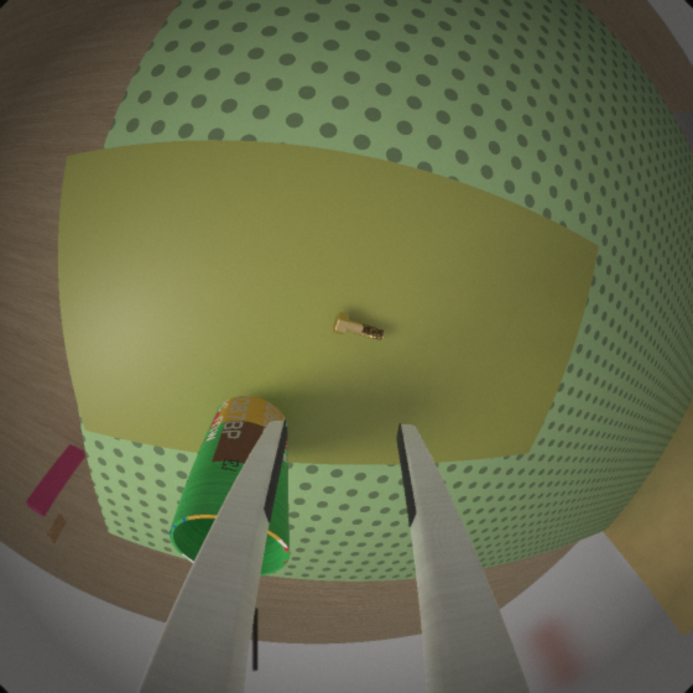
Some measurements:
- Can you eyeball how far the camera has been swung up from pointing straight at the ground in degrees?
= 22
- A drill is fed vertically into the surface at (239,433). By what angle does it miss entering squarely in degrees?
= 89
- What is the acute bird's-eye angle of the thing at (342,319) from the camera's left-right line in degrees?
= 19
